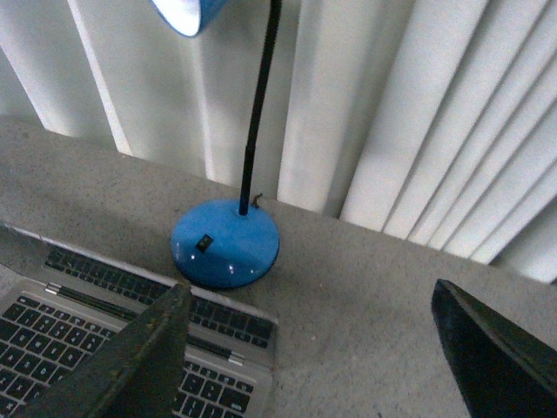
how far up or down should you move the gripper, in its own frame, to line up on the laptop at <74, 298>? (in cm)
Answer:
20.0 cm down.
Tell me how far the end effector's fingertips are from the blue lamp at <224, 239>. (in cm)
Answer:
~33.4 cm.
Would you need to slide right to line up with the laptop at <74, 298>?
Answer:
No.
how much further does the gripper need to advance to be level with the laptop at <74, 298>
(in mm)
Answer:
~204 mm.
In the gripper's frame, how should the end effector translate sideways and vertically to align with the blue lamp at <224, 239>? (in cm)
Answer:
7.5 cm to the left, 17.2 cm down.
